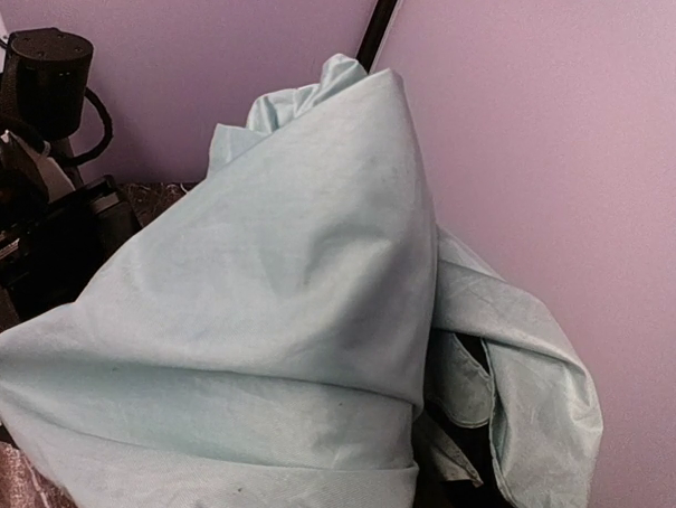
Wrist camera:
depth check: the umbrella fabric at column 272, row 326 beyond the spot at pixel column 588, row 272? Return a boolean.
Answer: False
